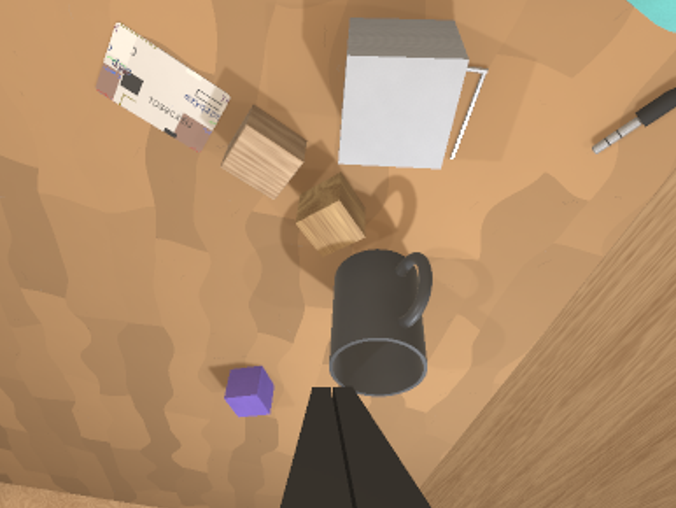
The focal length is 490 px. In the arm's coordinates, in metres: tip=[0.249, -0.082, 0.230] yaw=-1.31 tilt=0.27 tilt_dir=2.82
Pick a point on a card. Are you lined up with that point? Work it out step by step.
Card: pixel (160, 88)
Spot straight below the gripper: (347, 102)
Offset right in the picture ≈ -0.134 m
Offset up in the picture ≈ -0.023 m, after correcting for the viewing angle (in raw pixels, the point is above the landing spot)
Picture right, in the arm's axes = (cos(yaw), sin(yaw)) = (cos(-1.31), sin(-1.31)) = (0.258, -0.966)
Picture up, in the arm's axes = (-sin(yaw), cos(yaw)) = (0.966, 0.258)
Move = offset right × picture right + offset up × picture up = -0.134 × (0.258, -0.966) + (-0.023) × (0.966, 0.258) = (-0.057, 0.124) m
New position = tip + move = (0.249, -0.082) + (-0.057, 0.124) = (0.192, 0.042) m
Distance to move = √((-0.057)² + 0.124²) = 0.136 m
Lined up (within 0.02 m)? 0.136 ≥ 0.02, so no
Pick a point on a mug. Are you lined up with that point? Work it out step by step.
Mug: pixel (380, 314)
Spot straight below the gripper: (347, 102)
Offset right in the picture ≈ 0.041 m
Offset up in the picture ≈ -0.156 m
Picture right, in the arm's axes = (cos(yaw), sin(yaw)) = (cos(-1.31), sin(-1.31)) = (0.258, -0.966)
Picture up, in the arm's axes = (-sin(yaw), cos(yaw)) = (0.966, 0.258)
Move = offset right × picture right + offset up × picture up = 0.041 × (0.258, -0.966) + (-0.156) × (0.966, 0.258) = (-0.140, -0.080) m
New position = tip + move = (0.249, -0.082) + (-0.140, -0.080) = (0.109, -0.162) m
Distance to move = √((-0.140)² + (-0.080)²) = 0.161 m
Lined up (within 0.02 m)? 0.161 ≥ 0.02, so no
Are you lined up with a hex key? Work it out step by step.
Hex key: pixel (471, 105)
Spot straight below the gripper: (347, 102)
Offset right in the picture ≈ 0.085 m
Offset up in the picture ≈ -0.025 m
Picture right, in the arm's axes = (cos(yaw), sin(yaw)) = (cos(-1.31), sin(-1.31)) = (0.258, -0.966)
Picture up, in the arm's axes = (-sin(yaw), cos(yaw)) = (0.966, 0.258)
Move = offset right × picture right + offset up × picture up = 0.085 × (0.258, -0.966) + (-0.025) × (0.966, 0.258) = (-0.002, -0.089) m
New position = tip + move = (0.249, -0.082) + (-0.002, -0.089) = (0.247, -0.171) m
Distance to move = √((-0.002)² + (-0.089)²) = 0.089 m
Lined up (within 0.02 m)? 0.089 ≥ 0.02, so no
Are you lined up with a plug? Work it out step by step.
Plug: pixel (645, 116)
Spot straight below the gripper: (347, 102)
Offset right in the picture ≈ 0.193 m
Offset up in the picture ≈ -0.024 m
Picture right, in the arm's axes = (cos(yaw), sin(yaw)) = (cos(-1.31), sin(-1.31)) = (0.258, -0.966)
Picture up, in the arm's axes = (-sin(yaw), cos(yaw)) = (0.966, 0.258)
Move = offset right × picture right + offset up × picture up = 0.193 × (0.258, -0.966) + (-0.024) × (0.966, 0.258) = (0.027, -0.193) m
New position = tip + move = (0.249, -0.082) + (0.027, -0.193) = (0.276, -0.275) m
Distance to move = √(0.027² + (-0.193)²) = 0.195 m
Lined up (within 0.02 m)? 0.195 ≥ 0.02, so no
